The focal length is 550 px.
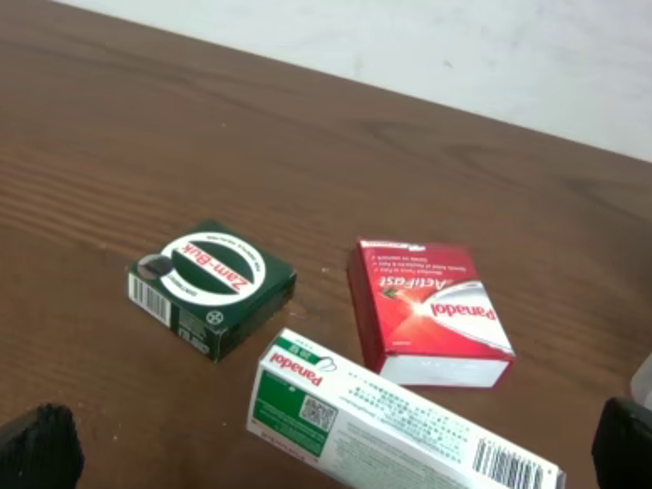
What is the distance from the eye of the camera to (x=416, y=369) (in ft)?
0.910

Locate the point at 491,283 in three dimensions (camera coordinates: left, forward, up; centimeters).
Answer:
(-11.2, 36.8, -2.7)

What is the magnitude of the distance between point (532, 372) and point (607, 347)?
2.61 inches

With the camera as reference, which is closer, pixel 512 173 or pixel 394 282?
pixel 394 282

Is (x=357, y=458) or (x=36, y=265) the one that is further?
(x=36, y=265)

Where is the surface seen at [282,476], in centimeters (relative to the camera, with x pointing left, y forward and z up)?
(1.9, 23.6, -10.0)

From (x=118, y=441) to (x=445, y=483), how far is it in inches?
5.40

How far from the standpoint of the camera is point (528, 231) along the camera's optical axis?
42.5cm

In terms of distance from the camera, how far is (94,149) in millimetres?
398

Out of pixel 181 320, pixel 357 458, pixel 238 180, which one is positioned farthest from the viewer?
pixel 238 180

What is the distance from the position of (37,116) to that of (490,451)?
0.397 metres

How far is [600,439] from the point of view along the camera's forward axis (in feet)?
0.313

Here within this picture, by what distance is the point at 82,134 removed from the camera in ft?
1.349

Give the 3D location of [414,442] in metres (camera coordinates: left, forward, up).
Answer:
(-0.033, 0.204, -0.074)

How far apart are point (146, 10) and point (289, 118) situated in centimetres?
23.2

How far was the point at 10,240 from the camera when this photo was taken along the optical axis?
31.3cm

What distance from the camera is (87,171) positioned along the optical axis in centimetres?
37.7

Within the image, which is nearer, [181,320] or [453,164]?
[181,320]

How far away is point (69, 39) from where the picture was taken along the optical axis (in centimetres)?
53.4

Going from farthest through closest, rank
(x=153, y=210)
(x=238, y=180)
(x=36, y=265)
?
(x=238, y=180) > (x=153, y=210) > (x=36, y=265)

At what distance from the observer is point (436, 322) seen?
28.6 cm

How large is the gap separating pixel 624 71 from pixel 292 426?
0.494 meters

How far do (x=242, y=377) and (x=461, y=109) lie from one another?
0.421m
